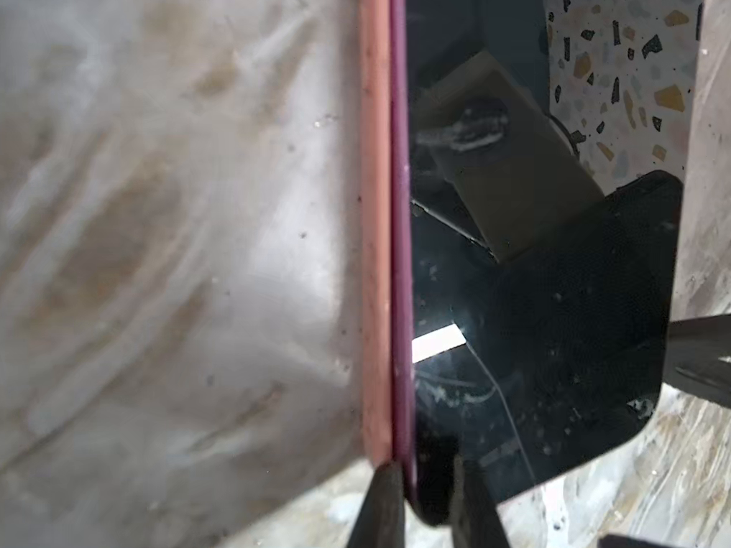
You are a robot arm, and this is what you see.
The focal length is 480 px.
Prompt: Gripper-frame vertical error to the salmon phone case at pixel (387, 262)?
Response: up: 4.3 cm

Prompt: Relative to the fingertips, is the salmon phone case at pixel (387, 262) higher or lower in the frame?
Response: higher

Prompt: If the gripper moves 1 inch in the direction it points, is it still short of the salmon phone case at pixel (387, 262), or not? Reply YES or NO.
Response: NO

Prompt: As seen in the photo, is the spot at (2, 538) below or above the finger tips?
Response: below

